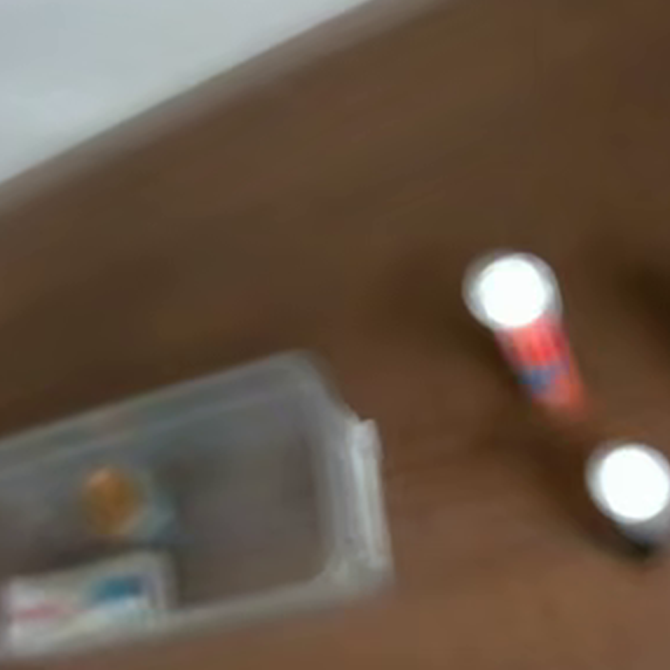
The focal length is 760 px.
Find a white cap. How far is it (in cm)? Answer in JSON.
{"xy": [509, 282], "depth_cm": 34.4}
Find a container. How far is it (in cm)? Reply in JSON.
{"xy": [242, 448], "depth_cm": 52.3}
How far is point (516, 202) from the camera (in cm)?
51.1
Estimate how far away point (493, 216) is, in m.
0.513
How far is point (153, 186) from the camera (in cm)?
64.5
